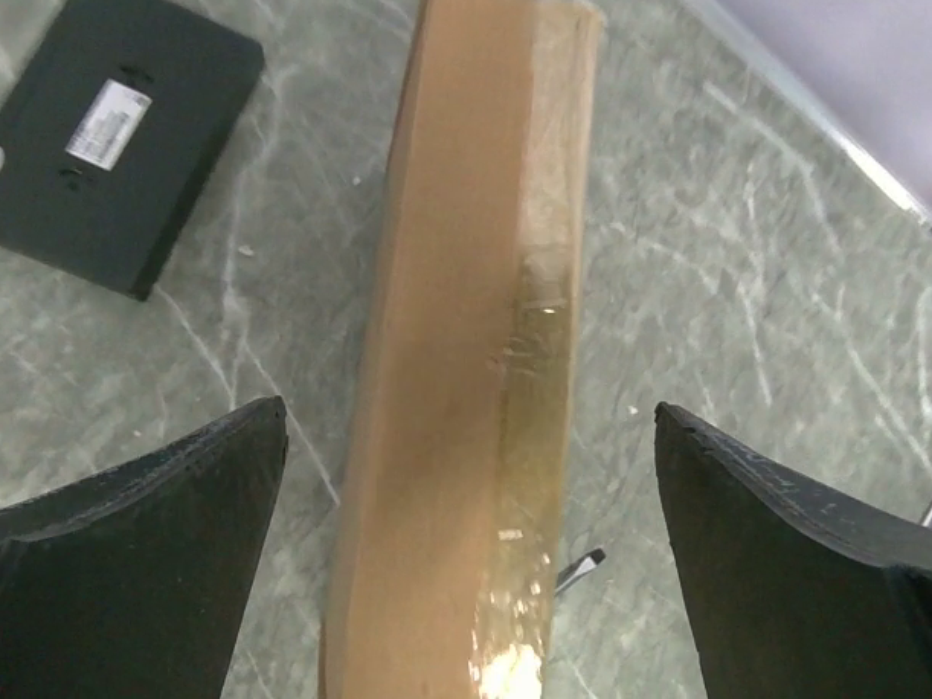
Query: With respect to the white label at (118, 110), what is the relative position of the small black box at (81, 179) along the camera's left/right, up/down and forward/back axes?
Result: left by 14 mm, then down by 39 mm, then back by 9 mm
Query: Given a maximum jaw aperture of 14 mm, is the white label too wide to be grasped between the jaws?
Result: yes
